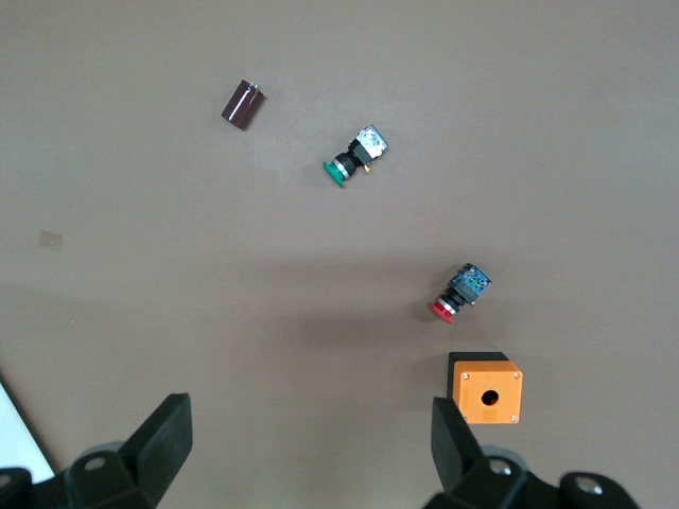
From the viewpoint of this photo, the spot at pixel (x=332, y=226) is 0.540 m away.
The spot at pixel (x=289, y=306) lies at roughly 0.561 m from the camera.
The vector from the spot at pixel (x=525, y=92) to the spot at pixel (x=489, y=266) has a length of 0.224 m.
